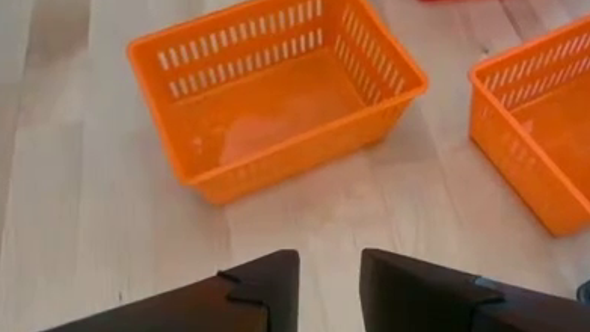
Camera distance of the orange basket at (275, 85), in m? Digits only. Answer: 0.361
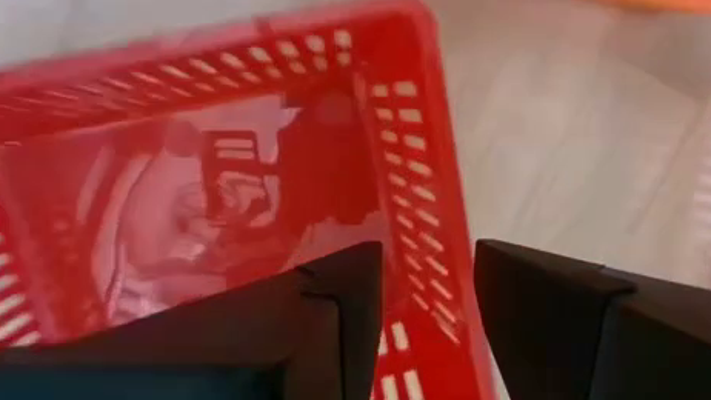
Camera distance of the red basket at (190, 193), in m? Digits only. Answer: 0.186
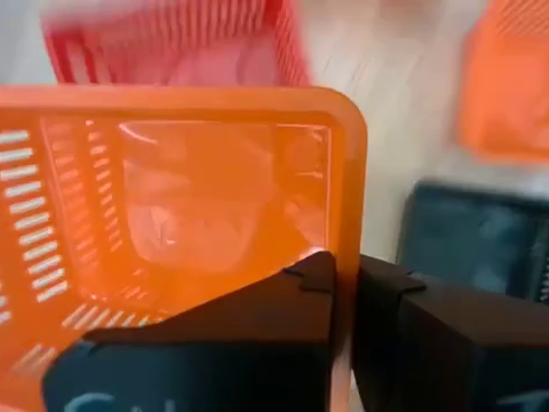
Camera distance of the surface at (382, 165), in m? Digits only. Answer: 0.328
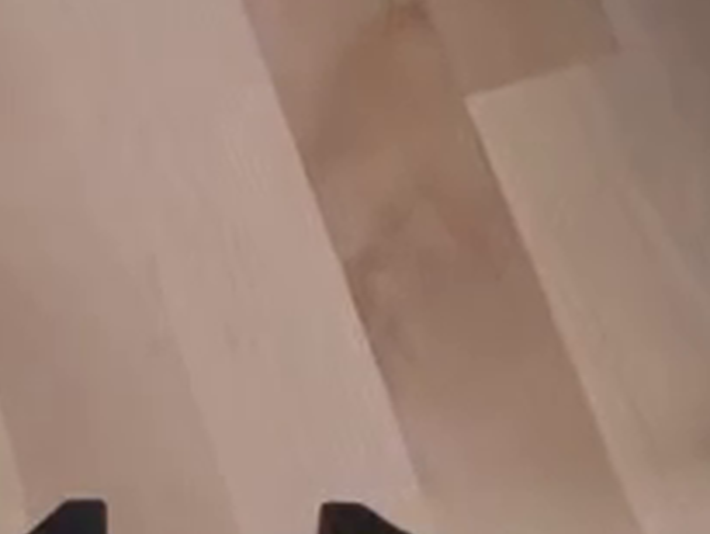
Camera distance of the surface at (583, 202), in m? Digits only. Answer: 0.313
